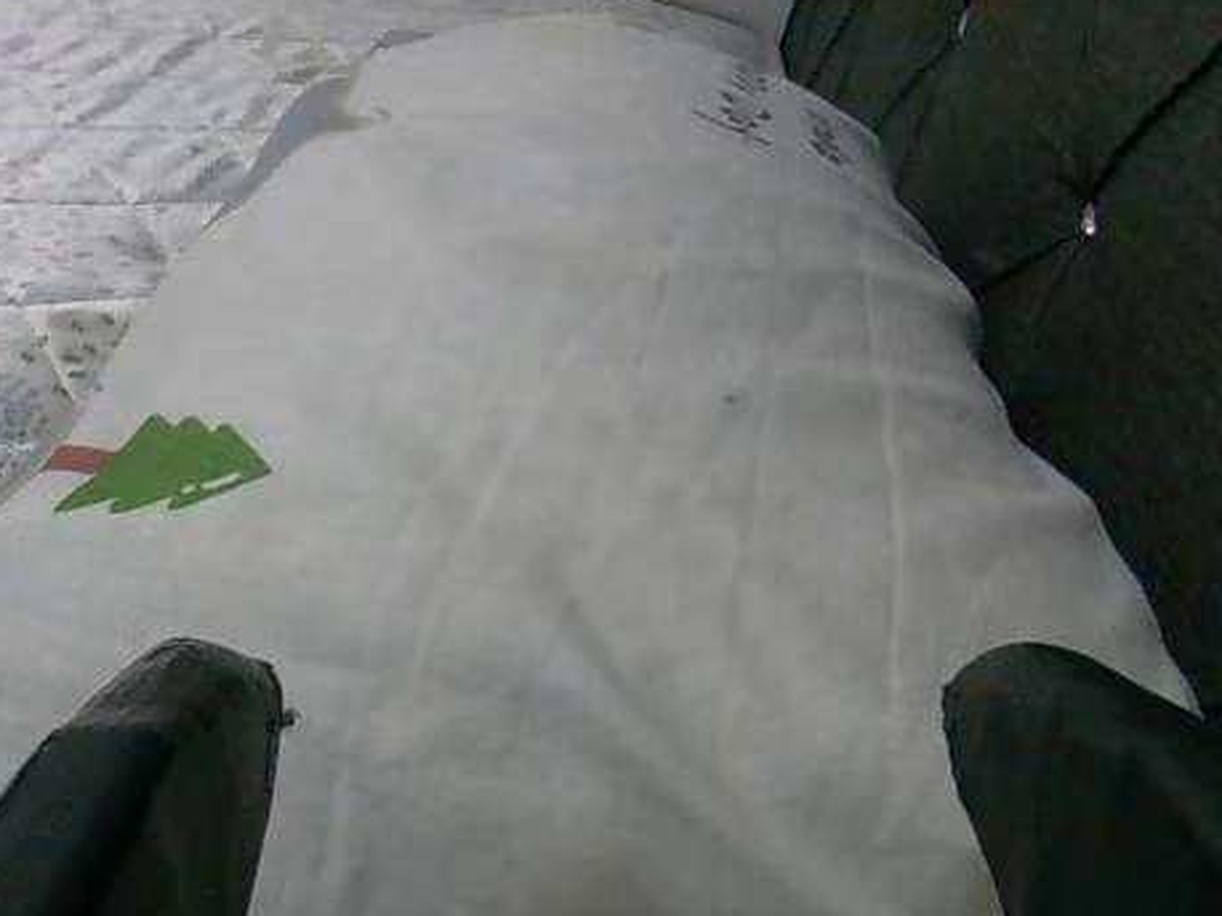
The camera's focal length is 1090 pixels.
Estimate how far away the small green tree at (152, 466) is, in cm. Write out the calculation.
True size ≈ 4.1 cm
Edges: (67, 495), (241, 437)
Size in the image = √((241 - 67)² + (495 - 437)²) = 183 px
Depth = focal length × true size / size in the image = 1090 × 4.1 / 183 = 24.4 cm
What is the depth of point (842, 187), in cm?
40.1
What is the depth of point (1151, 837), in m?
0.073
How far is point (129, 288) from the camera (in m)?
0.562
